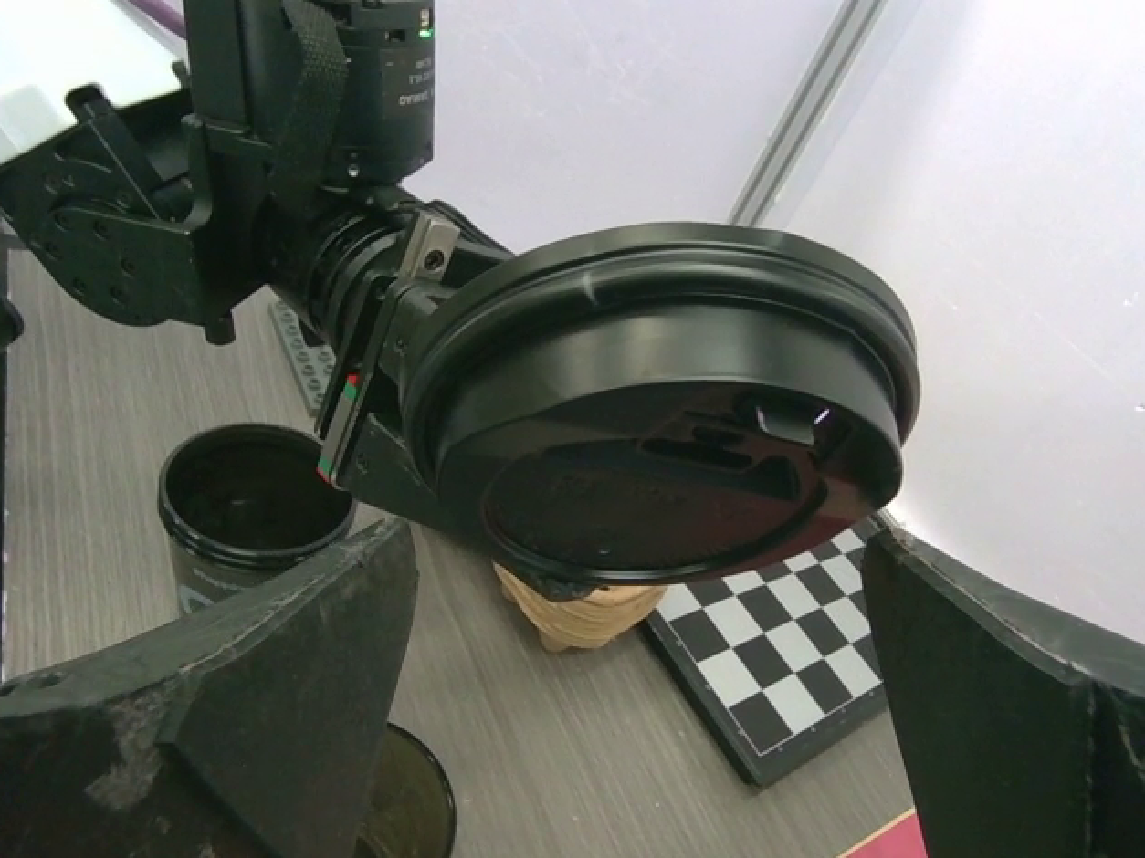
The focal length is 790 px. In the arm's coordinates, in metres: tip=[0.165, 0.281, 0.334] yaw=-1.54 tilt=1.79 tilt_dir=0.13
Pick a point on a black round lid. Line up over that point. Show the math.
Black round lid: at (665, 387)
Where the gripper would land: (637, 543)
Offset right in the picture ≈ -0.015 m (measured parallel to the ground, though from here the point appears right of the landing spot)
Offset up in the picture ≈ -0.018 m (measured parallel to the ground, though from here the point appears above the landing spot)
Picture right, in the arm's axes = (cos(yaw), sin(yaw)) = (cos(-1.54), sin(-1.54)) = (0.031, -1.000)
Picture up, in the arm's axes = (-sin(yaw), cos(yaw)) = (1.000, 0.031)
Move = offset right · picture right + offset up · picture up = -0.015 · (0.031, -1.000) + (-0.018) · (1.000, 0.031) = (-0.018, 0.014) m
New position = tip + move = (0.165, 0.281) + (-0.018, 0.014) = (0.147, 0.295) m
Distance to move = √((-0.018)² + 0.014²) = 0.023 m
Lined up already (within 0.02 m)? 0.023 ≥ 0.02, so no
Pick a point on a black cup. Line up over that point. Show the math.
Black cup: at (251, 512)
Where the gripper would land: (637, 543)
Offset right in the picture ≈ -0.122 m
Offset up in the picture ≈ 0.219 m
Picture right, in the arm's axes = (cos(yaw), sin(yaw)) = (cos(-1.54), sin(-1.54)) = (0.031, -1.000)
Picture up, in the arm's axes = (-sin(yaw), cos(yaw)) = (1.000, 0.031)
Move = offset right · picture right + offset up · picture up = -0.122 · (0.031, -1.000) + 0.219 · (1.000, 0.031) = (0.215, 0.129) m
New position = tip + move = (0.165, 0.281) + (0.215, 0.129) = (0.380, 0.410) m
Distance to move = √(0.215² + 0.129²) = 0.251 m
Lined up already (within 0.02 m)? 0.251 ≥ 0.02, so no
